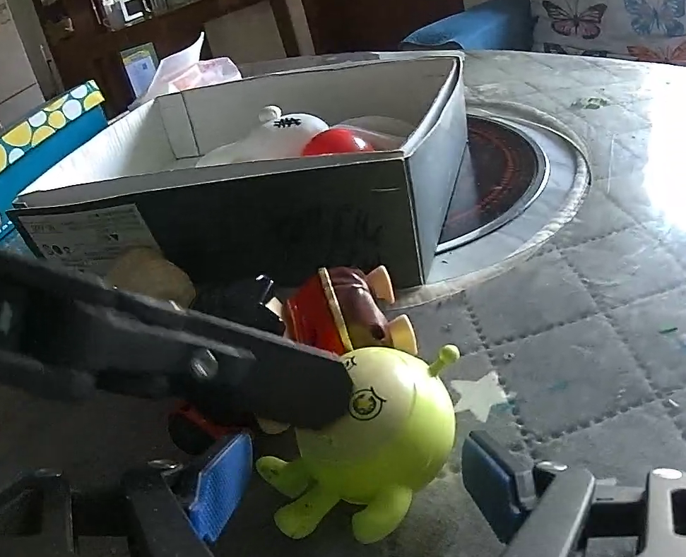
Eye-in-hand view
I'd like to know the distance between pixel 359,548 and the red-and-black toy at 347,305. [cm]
Around 8.5 cm

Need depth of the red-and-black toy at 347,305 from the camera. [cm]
Around 18.7 cm

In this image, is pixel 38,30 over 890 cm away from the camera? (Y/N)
N

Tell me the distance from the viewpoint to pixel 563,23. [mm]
Around 1392 mm

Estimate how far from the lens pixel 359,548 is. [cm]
Around 15.4 cm

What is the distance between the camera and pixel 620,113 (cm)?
Around 38.0 cm

